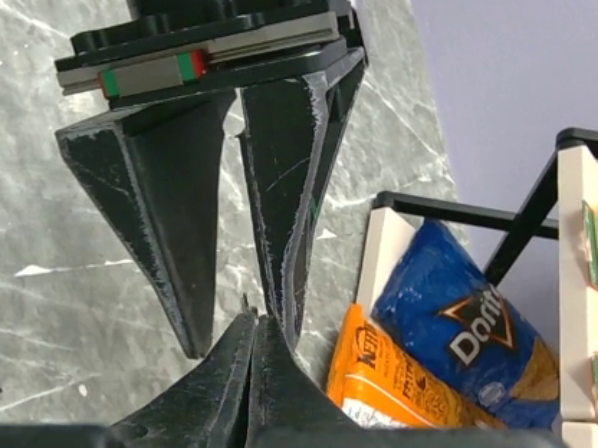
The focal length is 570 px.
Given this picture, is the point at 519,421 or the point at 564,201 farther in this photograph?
the point at 519,421

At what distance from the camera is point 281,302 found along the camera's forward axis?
0.16 metres

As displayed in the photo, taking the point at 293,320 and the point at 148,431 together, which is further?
the point at 293,320

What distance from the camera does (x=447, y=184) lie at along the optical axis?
2.575 feet

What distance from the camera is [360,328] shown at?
519mm

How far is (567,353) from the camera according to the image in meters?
0.41

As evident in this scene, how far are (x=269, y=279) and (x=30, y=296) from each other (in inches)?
10.46

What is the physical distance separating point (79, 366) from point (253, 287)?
17.2cm

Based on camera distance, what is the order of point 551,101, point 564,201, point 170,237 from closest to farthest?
point 170,237
point 564,201
point 551,101

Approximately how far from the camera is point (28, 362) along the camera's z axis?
0.35 metres

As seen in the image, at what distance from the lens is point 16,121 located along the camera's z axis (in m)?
0.39

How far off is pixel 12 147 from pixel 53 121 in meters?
0.04

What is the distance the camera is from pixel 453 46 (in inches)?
31.44

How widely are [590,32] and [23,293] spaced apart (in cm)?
66.4

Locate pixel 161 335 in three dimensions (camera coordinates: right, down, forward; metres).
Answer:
(-0.105, 0.085, 0.425)

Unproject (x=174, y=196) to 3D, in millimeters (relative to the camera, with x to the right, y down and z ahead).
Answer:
(-39, -9, 175)

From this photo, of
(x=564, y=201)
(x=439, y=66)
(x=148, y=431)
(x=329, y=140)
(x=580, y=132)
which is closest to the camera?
(x=148, y=431)

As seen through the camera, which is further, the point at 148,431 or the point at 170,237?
the point at 170,237

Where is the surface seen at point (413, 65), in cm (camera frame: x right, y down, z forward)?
(15.6, -21.7, 79.4)

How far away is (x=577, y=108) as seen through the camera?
2.287 feet

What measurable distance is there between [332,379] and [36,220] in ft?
0.90

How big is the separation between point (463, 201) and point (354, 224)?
0.832ft

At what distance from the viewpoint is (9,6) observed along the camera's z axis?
0.40m
